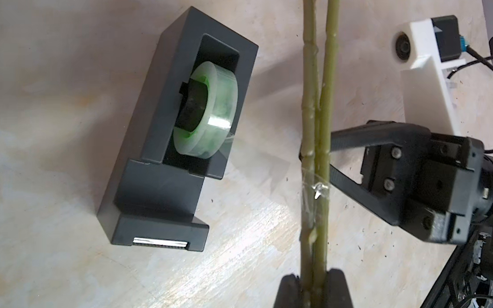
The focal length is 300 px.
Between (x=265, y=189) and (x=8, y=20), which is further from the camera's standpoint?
(x=265, y=189)

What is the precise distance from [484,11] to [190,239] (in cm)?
70.0

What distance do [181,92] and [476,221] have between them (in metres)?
0.236

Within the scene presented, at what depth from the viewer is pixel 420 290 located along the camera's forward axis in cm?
38.0

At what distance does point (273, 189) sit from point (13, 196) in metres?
0.158

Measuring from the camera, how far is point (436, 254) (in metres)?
0.399

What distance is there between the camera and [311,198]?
0.086 m

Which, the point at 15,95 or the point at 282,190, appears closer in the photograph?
the point at 15,95

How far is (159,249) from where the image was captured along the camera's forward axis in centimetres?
21.4

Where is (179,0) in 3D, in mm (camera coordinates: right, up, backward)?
(-44, 99, -210)

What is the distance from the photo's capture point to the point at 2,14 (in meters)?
0.170

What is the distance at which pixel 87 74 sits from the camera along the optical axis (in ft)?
0.619

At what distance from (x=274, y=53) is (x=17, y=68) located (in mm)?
161

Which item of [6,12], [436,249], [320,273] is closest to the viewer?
[320,273]

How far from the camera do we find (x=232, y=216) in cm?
23.8

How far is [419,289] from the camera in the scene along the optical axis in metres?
0.378

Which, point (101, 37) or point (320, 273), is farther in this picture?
point (101, 37)

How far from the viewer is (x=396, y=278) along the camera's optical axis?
0.350m

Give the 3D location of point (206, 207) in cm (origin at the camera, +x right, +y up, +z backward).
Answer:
(-2.6, -3.5, -22.8)

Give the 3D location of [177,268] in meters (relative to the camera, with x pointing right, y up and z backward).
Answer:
(-0.043, -0.070, -0.220)

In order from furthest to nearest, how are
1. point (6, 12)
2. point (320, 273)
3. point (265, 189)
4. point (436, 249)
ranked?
point (436, 249)
point (265, 189)
point (6, 12)
point (320, 273)

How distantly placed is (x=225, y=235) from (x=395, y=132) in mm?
142

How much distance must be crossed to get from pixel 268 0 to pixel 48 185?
191 millimetres
